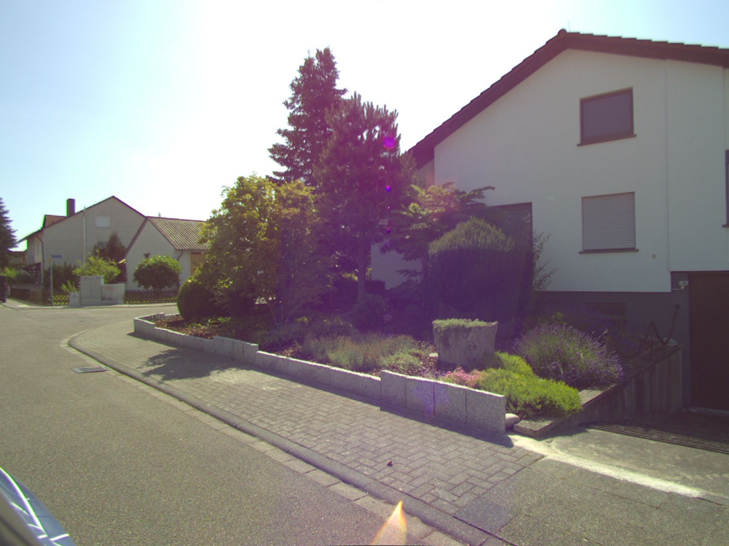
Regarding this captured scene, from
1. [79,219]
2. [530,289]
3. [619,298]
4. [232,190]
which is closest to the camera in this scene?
[530,289]

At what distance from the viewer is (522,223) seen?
41.5 feet

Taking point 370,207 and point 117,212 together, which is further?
point 117,212

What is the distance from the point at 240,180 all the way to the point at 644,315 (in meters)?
10.1

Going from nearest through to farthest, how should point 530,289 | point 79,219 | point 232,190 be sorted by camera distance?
1. point 530,289
2. point 232,190
3. point 79,219

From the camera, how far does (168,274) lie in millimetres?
29741

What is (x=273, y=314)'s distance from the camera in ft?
41.9

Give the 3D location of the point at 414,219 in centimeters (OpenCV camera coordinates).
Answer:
(124, -127, 1112)

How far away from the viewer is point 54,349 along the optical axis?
10658 mm

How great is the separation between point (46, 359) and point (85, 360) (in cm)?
73

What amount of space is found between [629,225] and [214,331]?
406 inches

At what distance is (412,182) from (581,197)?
14.4ft

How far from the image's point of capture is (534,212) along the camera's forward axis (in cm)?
1227

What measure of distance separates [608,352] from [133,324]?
13936mm

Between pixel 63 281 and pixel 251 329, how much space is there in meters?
37.0

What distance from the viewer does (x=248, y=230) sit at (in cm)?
1030

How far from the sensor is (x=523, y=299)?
880cm

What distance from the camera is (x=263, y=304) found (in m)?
12.2

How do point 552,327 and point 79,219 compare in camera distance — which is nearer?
point 552,327

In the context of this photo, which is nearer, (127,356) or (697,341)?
(127,356)

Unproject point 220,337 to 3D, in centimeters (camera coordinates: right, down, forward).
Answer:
(-264, 116, 852)

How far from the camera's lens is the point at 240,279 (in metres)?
9.68

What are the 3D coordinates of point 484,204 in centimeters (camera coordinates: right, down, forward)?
(349, -195, 1303)
